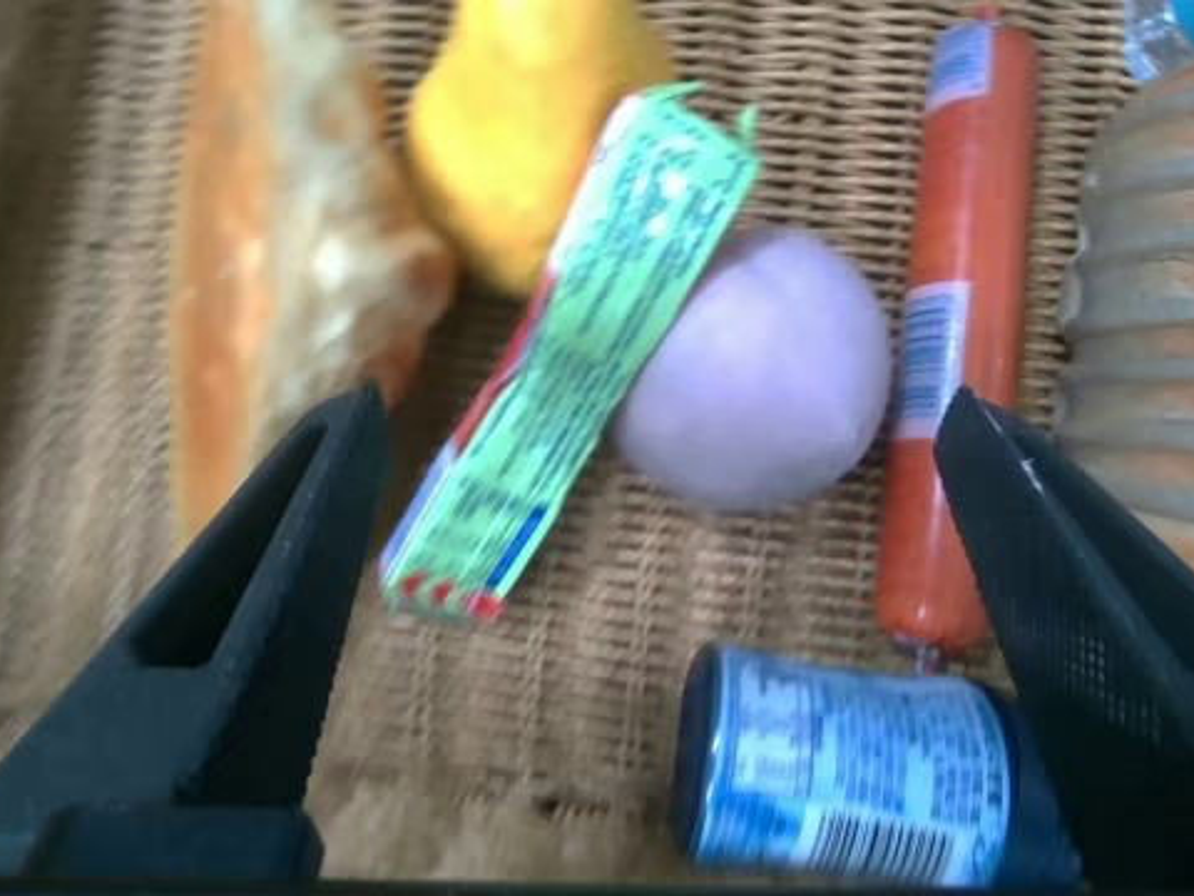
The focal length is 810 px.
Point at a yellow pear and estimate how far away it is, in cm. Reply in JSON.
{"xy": [543, 60], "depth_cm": 15.5}
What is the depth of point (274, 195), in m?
0.161
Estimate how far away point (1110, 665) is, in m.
0.086
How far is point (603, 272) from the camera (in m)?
0.169
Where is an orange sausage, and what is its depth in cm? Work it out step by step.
Position in the image: (973, 185)
Edge pixels: (907, 327), (1021, 339)
Size in pixels = sqrt((1021 - 907)^2 + (339 - 327)^2) = 115 px
Physical size ≈ 2.8 cm
Distance = focal length * physical size / size in pixels = 810 * 2.8 / 115 = 19.7 cm
